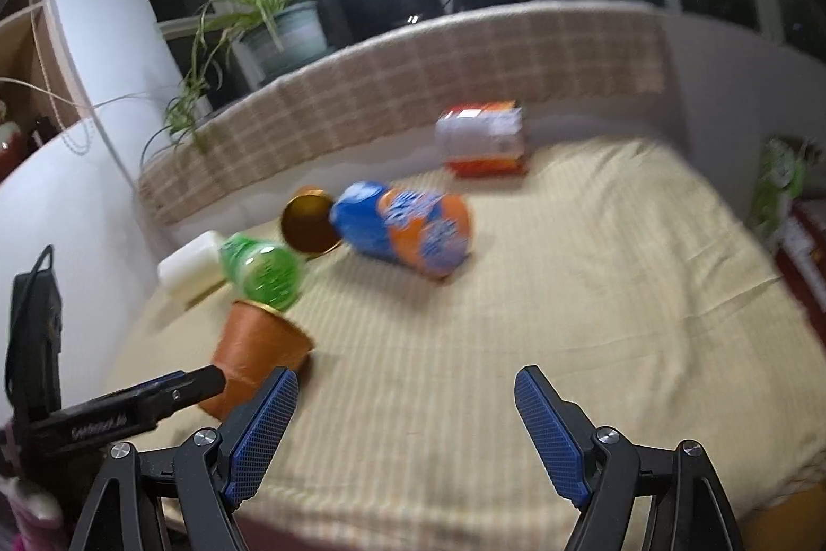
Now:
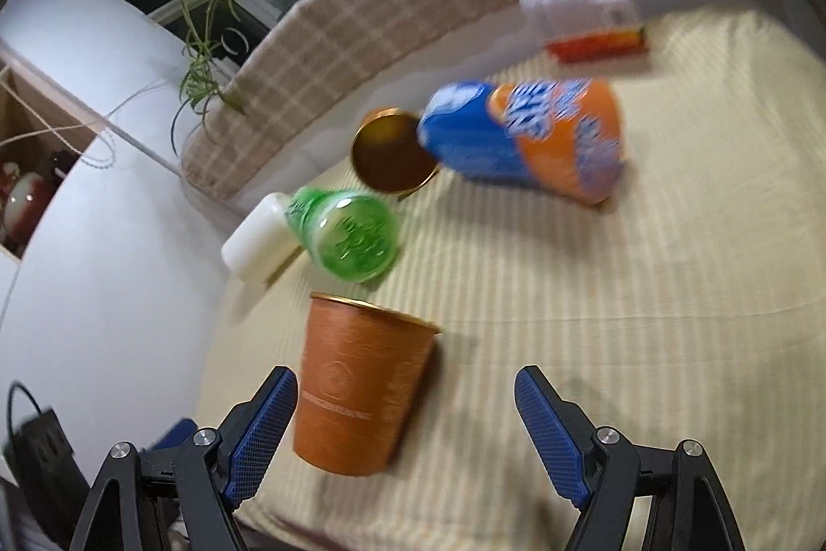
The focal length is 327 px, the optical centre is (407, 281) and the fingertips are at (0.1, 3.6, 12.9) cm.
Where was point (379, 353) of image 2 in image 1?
[273, 342]
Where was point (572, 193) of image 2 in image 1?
[422, 269]
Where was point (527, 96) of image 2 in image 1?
[403, 200]
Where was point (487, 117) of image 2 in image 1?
[375, 211]
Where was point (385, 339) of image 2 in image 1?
[278, 336]
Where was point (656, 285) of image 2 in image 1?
[467, 330]
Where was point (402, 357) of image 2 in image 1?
[287, 350]
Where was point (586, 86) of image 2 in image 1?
[439, 198]
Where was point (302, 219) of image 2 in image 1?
[233, 256]
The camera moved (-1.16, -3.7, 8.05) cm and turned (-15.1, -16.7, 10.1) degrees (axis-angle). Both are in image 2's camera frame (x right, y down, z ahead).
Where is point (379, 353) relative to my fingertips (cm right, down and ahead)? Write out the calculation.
Match in image 1: (273, 342)
Lens distortion: too large to triangulate
Estimated depth ≈ 14.1 cm
Right of the camera = (x − centre x) × depth / focal length = (379 − 407) × 14.1 / 327 = -1.2 cm
Down from the camera = (y − centre y) × depth / focal length = (353 − 281) × 14.1 / 327 = 3.1 cm
From the fingertips = (right, down, depth) − fingertips = (-1.2, 3.1, 14.1) − (0.1, 3.6, 12.9) = (-1.3, -0.5, 1.2) cm
If I closed now, would that point be between the fingertips? maybe
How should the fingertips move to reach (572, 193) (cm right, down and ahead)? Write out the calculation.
Match in image 1: (422, 269)
Lens distortion: too large to triangulate
Estimated depth ≈ 14.8 cm
Right of the camera ≈ 8.5 cm
Down from the camera ≈ -4.5 cm
From the fingertips = (right, down, depth) − fingertips = (8.5, -4.5, 14.8) − (0.1, 3.6, 12.9) = (8.4, -8.1, 1.9) cm
If I closed now, would that point be between the fingertips? no
